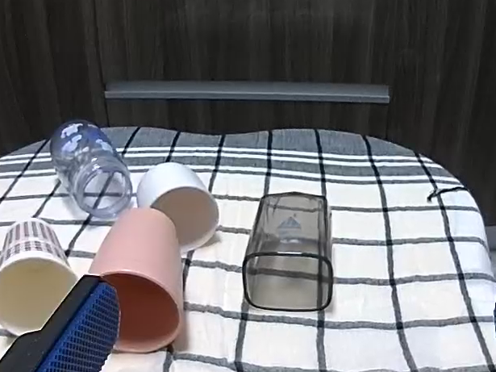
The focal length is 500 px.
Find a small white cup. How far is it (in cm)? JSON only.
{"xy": [171, 190], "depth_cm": 40.9}
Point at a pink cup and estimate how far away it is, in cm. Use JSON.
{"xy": [139, 263], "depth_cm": 31.5}
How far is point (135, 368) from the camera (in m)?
0.310
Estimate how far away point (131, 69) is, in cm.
97.0
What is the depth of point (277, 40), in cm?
94.6
